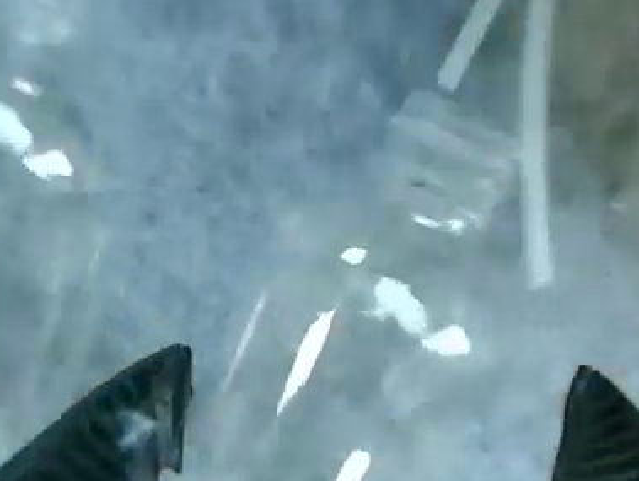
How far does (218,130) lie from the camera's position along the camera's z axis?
0.124m

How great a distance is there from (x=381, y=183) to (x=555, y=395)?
5.3 centimetres

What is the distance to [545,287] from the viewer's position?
137mm

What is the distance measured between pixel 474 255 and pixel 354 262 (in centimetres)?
2.1

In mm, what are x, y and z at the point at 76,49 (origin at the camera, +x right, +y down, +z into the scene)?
(-38, -30, 118)

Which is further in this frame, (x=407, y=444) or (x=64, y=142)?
(x=407, y=444)

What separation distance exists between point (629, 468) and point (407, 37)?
2.70 inches

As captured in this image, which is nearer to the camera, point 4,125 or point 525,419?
point 4,125

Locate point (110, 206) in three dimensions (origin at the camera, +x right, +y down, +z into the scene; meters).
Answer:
(-0.036, -0.006, 0.128)

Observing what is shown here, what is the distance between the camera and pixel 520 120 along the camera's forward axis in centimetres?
12.5

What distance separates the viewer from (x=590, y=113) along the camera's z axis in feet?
0.412

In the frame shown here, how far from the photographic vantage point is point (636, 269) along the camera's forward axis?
0.136 metres

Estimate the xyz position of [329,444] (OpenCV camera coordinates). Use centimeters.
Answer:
(0.2, 3.9, 14.7)

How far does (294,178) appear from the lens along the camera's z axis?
12.8cm

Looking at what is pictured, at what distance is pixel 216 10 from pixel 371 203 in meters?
0.041

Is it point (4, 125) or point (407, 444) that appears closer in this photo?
point (4, 125)

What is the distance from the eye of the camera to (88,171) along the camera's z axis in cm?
12.6

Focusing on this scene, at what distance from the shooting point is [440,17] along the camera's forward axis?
4.69 inches

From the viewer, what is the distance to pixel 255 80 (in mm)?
121
